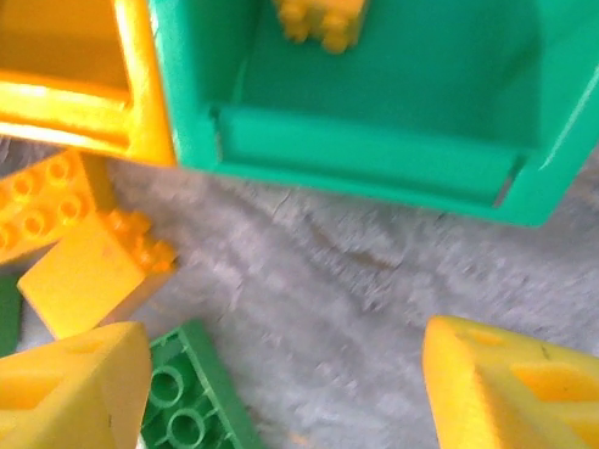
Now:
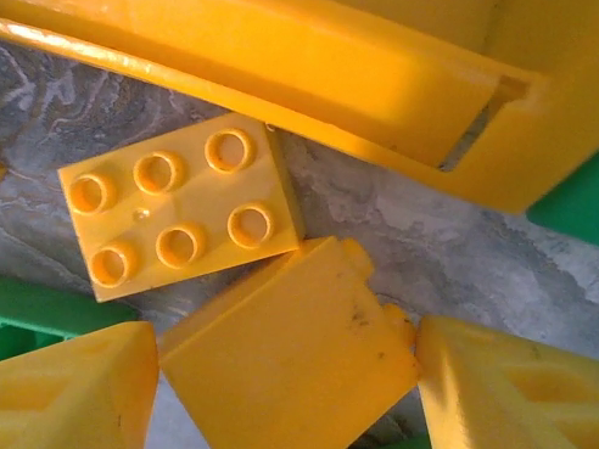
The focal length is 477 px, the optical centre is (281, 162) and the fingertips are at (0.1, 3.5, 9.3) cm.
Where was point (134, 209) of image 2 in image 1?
[11, 209]
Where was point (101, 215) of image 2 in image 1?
out of view
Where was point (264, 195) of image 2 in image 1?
[77, 191]
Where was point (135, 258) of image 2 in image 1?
[11, 235]
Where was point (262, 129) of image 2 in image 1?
[78, 156]
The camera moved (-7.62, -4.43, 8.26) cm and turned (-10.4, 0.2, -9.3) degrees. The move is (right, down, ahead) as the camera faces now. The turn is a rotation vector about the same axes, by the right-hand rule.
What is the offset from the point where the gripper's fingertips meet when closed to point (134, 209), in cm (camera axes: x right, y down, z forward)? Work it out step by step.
Same point in image 1: (11, 209)
Lens distortion: small
Corrected for the turn = (11, 209) rotated by (10.4, -0.2, 9.3) degrees = (10, 78)
Parallax in y = 78 - 209 = -131 px
Pixels from centre = 78 - 162 = -84 px
Depth = (focal length * move down - pixels from centre * move ahead) / parallax = (477 * (-4.43) - (-84) * 8.26) / (-131) = (-2113.11 - (-693.84)) / (-131) = -1419.27 / (-131) = 10.8 cm
Right of the camera = (x - centre x) * depth / focal length = (134 - 281) * 10.8 / 477 = -3.3 cm
Down from the camera = (y - centre y) * depth / focal length = (209 - 162) * 10.8 / 477 = 1.1 cm
Offset = (right, down, depth) - fingertips = (-3.3, 1.1, 10.8) - (0.1, 3.5, 9.3) = (-3.4, -2.4, 1.5) cm
Between the fingers? no
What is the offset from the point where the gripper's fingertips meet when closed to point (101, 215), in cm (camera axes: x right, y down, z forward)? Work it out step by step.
Same point in image 1: out of view, so can't triangulate
Depth by eye: about 10.4 cm
Right of the camera = (x - centre x) * depth / focal length = (101 - 281) * 10.4 / 477 = -3.9 cm
Down from the camera = (y - centre y) * depth / focal length = (215 - 162) * 10.4 / 477 = 1.2 cm
Offset = (right, down, depth) - fingertips = (-3.9, 1.2, 10.4) - (0.1, 3.5, 9.3) = (-4.0, -2.3, 1.1) cm
Between the fingers? no
